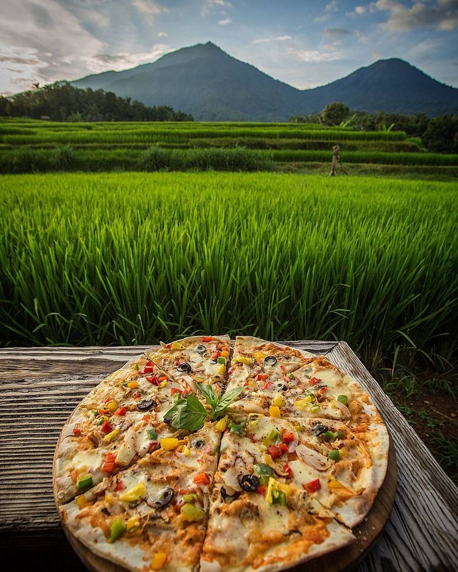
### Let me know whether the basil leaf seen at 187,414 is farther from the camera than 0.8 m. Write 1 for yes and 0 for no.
0

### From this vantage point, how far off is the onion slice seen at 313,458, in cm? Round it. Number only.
34

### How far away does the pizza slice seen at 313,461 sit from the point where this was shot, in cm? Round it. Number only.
33

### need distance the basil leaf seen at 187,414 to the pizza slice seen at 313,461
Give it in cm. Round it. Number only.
12

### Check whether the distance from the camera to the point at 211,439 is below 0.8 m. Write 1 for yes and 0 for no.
1

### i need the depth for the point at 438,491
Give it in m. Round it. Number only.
0.34

